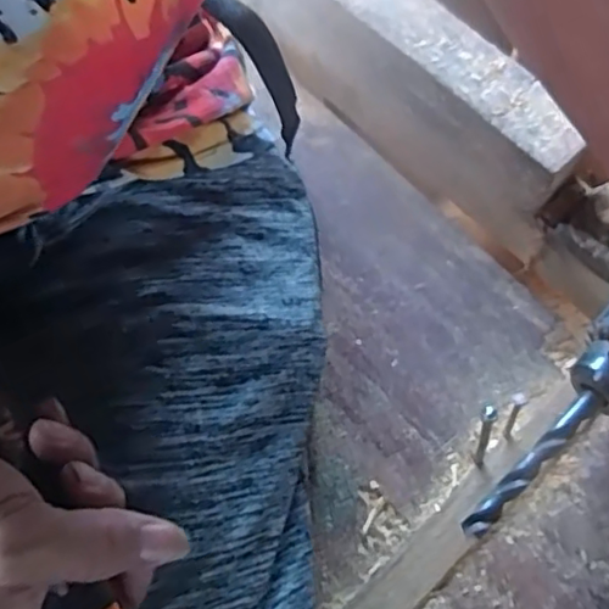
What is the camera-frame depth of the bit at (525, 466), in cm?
39.3
